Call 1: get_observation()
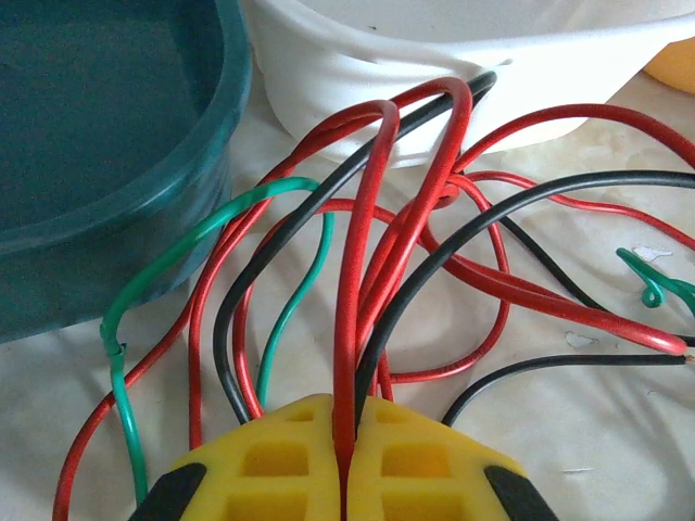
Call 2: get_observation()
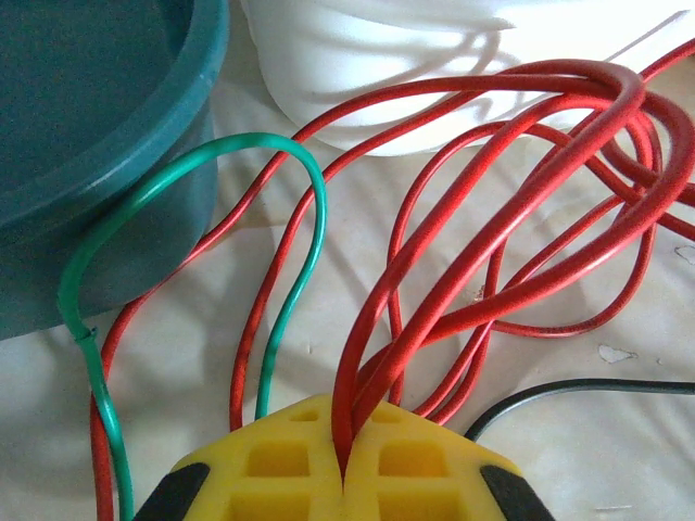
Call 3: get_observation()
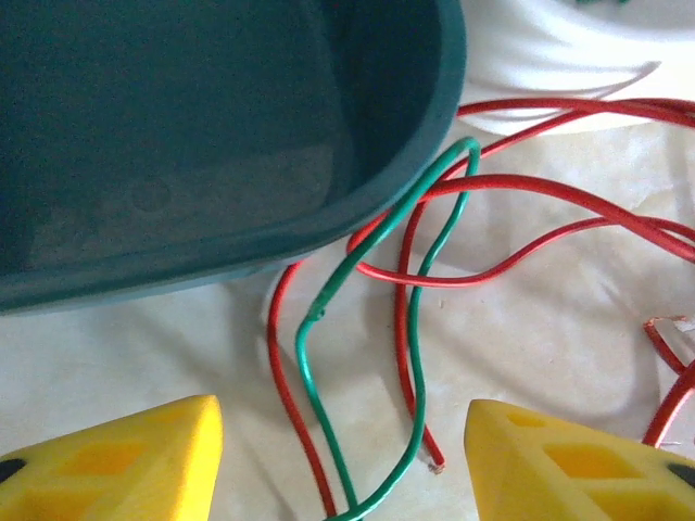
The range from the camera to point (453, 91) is 3.3 inches.
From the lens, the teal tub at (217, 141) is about 5.6 inches away.
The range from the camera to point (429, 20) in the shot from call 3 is 3.6 inches.
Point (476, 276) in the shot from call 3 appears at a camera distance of 5.7 inches.
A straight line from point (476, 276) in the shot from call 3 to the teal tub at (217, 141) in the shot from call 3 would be 3.8 inches long.
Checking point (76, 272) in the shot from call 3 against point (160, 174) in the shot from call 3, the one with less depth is point (76, 272) in the shot from call 3.
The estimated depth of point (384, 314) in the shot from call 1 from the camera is 3.0 inches.
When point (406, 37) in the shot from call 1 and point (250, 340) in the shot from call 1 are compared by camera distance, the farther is point (406, 37) in the shot from call 1.
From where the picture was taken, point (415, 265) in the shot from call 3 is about 5.7 inches away.
